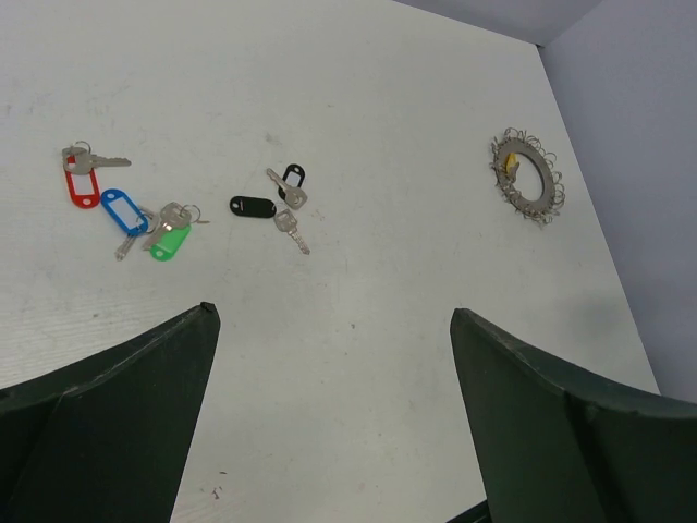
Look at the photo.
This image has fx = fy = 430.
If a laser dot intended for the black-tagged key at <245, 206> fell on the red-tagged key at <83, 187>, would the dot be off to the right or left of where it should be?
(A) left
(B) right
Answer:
A
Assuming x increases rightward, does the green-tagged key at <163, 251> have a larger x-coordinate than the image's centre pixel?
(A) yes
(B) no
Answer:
B
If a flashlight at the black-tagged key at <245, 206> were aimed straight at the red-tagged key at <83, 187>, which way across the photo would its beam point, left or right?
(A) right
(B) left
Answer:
B
